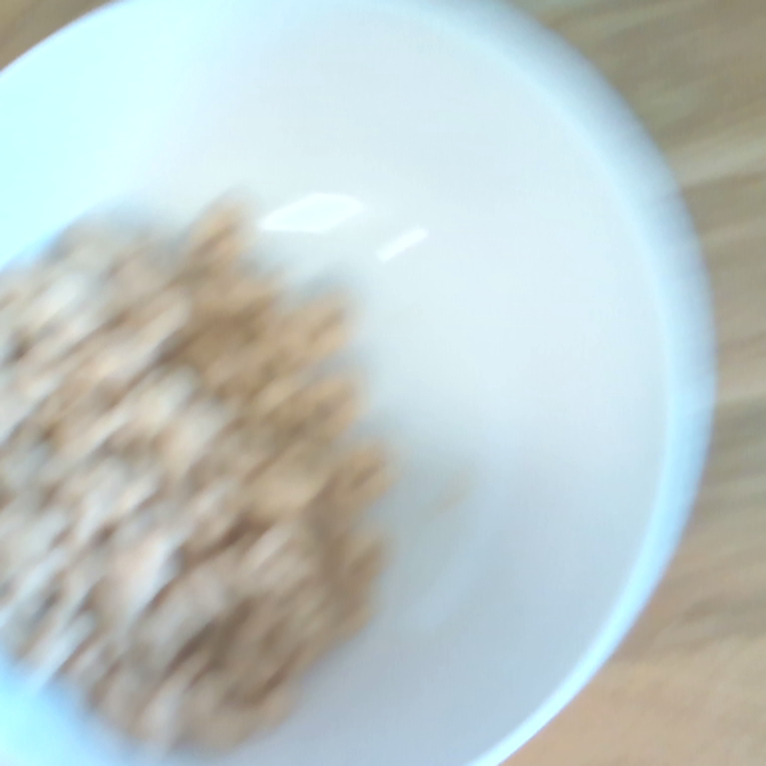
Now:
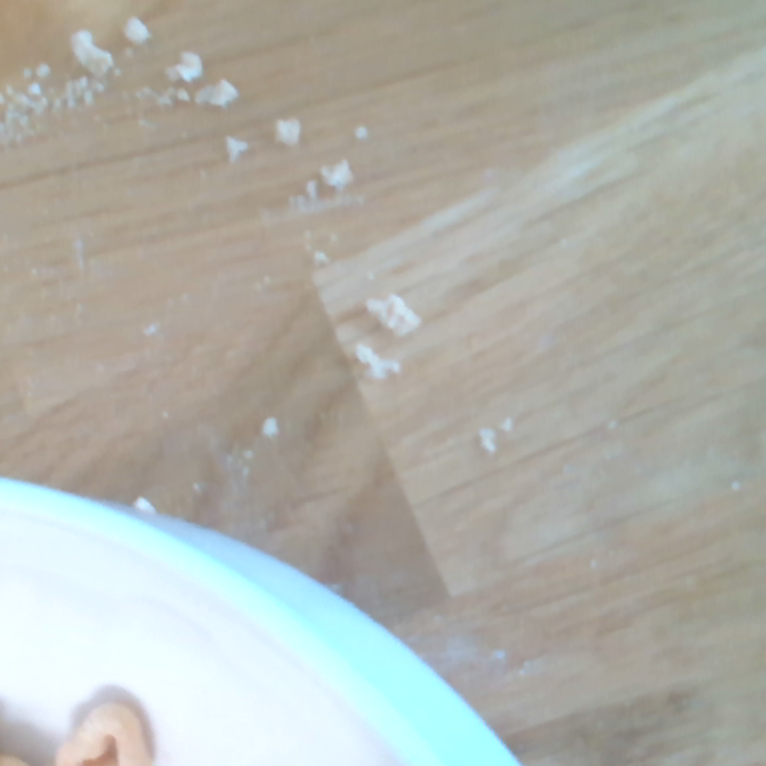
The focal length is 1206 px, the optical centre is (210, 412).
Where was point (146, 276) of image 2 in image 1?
out of view
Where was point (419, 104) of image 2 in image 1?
out of view
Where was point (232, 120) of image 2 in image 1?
out of view
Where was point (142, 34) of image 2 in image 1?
out of view
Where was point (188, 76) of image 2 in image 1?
out of view
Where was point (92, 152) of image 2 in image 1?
out of view
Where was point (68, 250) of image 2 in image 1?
out of view
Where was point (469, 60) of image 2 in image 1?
out of view
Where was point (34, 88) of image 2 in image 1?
out of view
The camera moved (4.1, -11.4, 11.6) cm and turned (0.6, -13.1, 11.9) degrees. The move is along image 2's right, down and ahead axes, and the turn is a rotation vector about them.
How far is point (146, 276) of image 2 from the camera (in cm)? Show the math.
Same point in image 1: out of view, so can't triangulate
Estimated depth ≈ 18.6 cm
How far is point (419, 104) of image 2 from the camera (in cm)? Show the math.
Same point in image 1: out of view, so can't triangulate
Estimated depth ≈ 17.5 cm
